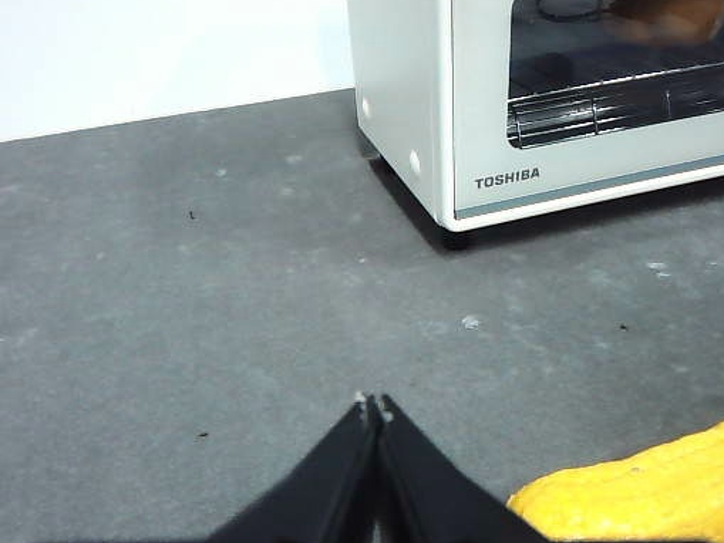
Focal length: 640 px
[request] Tell me the distance from the viewpoint to the oven near (407, 73). (Unit: m)
[reply] Approx. 0.391 metres
[request] The oven near (407, 73) to the corn cob near (684, 482), how far? (Unit: m)
[reply] Approx. 0.276 metres
[request] Give the depth of the grey table near (124, 302) relative to the camera. (Unit: m)
[reply] Approx. 0.407 metres
